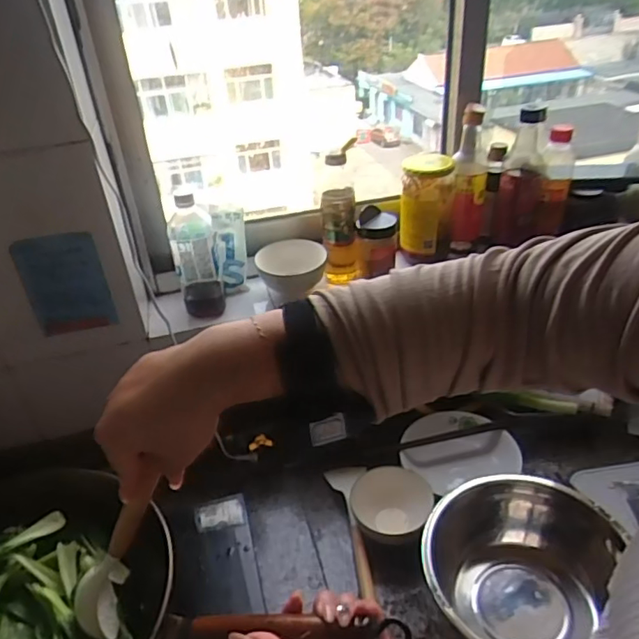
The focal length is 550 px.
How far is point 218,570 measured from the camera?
667 millimetres

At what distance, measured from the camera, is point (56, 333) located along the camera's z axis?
2.618ft

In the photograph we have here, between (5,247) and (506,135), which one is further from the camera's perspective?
(506,135)

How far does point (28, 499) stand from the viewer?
60.1 centimetres

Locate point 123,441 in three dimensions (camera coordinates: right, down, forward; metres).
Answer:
(-0.136, 0.085, 0.383)

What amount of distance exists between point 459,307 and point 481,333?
0.024 meters

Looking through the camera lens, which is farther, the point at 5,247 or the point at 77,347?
the point at 77,347

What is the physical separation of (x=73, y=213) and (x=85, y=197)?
0.092ft

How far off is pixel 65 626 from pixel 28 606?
47mm

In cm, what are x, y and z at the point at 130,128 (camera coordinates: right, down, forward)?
(-28.8, -29.1, 84.2)

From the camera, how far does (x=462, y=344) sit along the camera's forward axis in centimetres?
37.1

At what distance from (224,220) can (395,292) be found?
58.9cm

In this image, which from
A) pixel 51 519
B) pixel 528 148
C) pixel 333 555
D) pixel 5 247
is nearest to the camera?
pixel 51 519

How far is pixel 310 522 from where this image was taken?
828 millimetres

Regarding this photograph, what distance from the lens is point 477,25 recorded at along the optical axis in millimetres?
960

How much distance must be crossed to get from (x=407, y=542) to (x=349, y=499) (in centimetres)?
10.4

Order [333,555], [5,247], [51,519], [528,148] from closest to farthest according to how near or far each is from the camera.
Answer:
1. [51,519]
2. [5,247]
3. [333,555]
4. [528,148]

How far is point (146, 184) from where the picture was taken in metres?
0.878

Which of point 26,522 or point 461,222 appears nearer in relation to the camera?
point 26,522

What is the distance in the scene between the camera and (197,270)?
0.827 meters

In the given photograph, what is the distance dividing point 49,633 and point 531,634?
21.53 inches

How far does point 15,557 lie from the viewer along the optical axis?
566mm

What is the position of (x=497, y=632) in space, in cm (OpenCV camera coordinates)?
(22.2, 39.0, 68.8)
